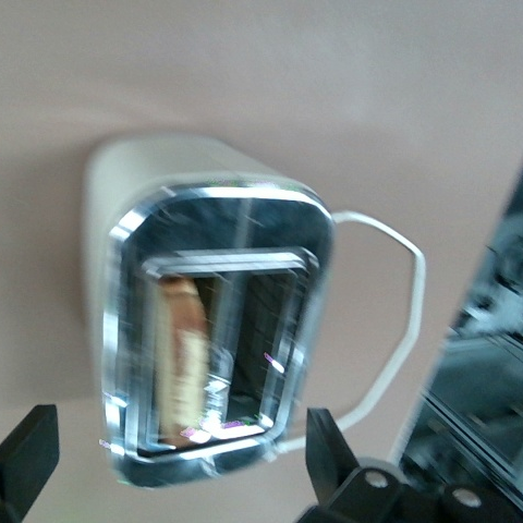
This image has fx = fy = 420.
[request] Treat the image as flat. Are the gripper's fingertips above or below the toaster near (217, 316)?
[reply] below
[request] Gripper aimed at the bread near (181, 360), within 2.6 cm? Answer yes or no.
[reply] yes
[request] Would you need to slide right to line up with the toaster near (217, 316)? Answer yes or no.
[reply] yes
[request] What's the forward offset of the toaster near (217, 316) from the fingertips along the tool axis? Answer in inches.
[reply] 4.5 in
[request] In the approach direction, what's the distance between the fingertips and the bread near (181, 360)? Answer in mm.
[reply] 85 mm
